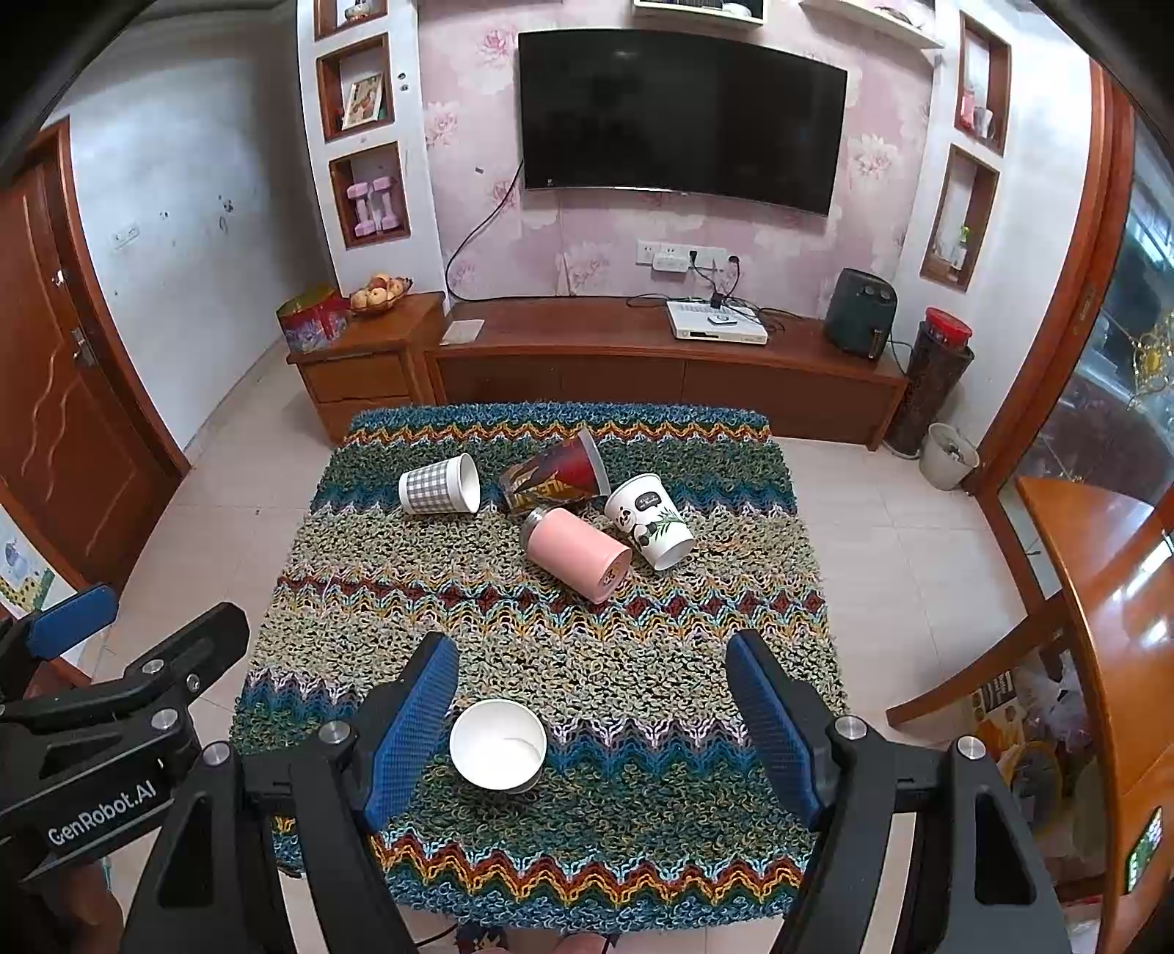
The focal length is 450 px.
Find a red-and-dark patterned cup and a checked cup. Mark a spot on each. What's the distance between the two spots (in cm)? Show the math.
Red-and-dark patterned cup: at (555, 470), depth ~ 49.3 cm
Checked cup: at (439, 483), depth ~ 49.2 cm
Gap in the image plane ~ 13.3 cm
Depth gap = 49.3 - 49.2 = 0.1 cm
Total distance = sqrt(gap in the image plane**2 + depth gap**2) = sqrt(13.3**2 + 0.1**2) = 13.3 cm
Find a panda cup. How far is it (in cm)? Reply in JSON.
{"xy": [649, 521], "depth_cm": 45.6}
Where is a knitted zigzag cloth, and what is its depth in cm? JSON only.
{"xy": [623, 661], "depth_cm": 41.9}
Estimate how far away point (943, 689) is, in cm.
77.8
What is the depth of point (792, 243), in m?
1.346
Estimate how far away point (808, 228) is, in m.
1.286
